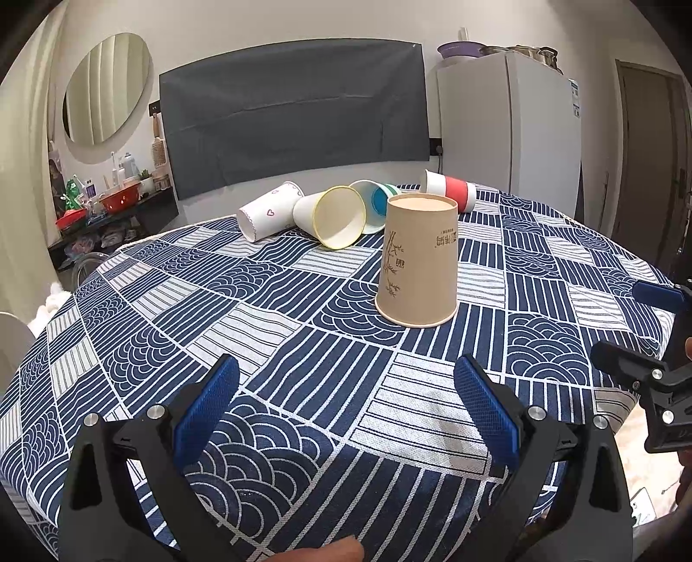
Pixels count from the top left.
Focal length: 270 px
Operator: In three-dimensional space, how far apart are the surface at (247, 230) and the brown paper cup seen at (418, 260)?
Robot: ~27.4 centimetres.
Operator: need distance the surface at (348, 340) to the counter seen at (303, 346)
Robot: ~3.3 centimetres.
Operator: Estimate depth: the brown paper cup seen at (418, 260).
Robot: ~17.2 centimetres.
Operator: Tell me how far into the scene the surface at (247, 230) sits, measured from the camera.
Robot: ~36.1 centimetres.
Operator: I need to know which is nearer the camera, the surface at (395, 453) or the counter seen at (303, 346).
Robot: The surface at (395, 453).
